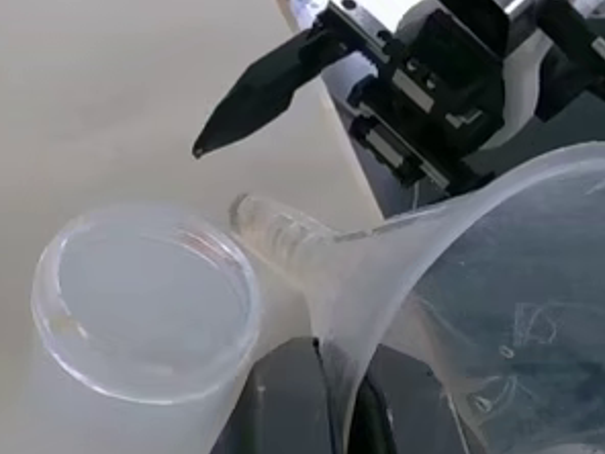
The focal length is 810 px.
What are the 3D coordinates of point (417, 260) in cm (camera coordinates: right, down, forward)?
(1.2, 0.4, 8.6)

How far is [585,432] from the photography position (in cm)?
12.7

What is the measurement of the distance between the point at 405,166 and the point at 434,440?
0.927 ft

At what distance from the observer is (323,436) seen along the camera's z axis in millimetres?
67

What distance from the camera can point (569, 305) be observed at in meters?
0.124

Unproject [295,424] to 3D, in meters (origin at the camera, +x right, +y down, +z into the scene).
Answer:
(-0.001, 0.017, 0.069)

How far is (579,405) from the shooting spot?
0.417 ft

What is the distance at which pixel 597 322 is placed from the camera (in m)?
0.124

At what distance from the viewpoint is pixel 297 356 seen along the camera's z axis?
81 millimetres

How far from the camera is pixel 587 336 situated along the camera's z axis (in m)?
0.125

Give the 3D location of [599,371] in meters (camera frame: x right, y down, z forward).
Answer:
(0.046, 0.023, 0.125)

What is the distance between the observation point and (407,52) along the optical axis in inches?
12.35

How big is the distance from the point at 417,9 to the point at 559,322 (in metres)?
0.209

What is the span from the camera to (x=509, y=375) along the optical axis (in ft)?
0.431
